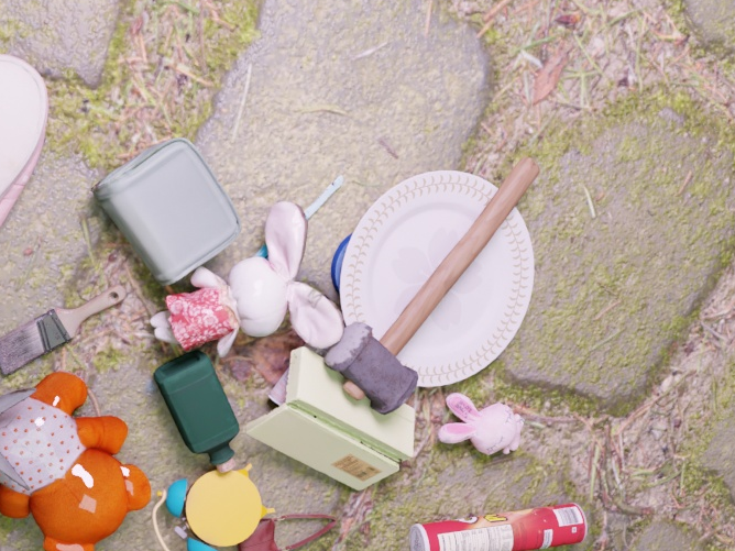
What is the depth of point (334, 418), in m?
1.083
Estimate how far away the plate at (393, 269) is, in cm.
113.0
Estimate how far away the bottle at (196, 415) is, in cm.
108.8
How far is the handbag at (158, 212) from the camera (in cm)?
102.0
